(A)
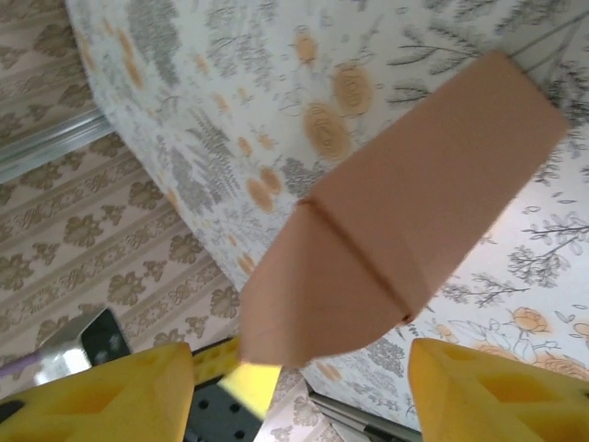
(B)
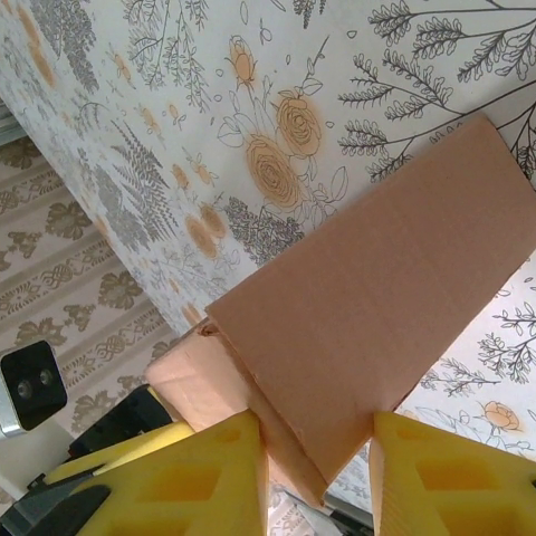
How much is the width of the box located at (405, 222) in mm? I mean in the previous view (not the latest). 40
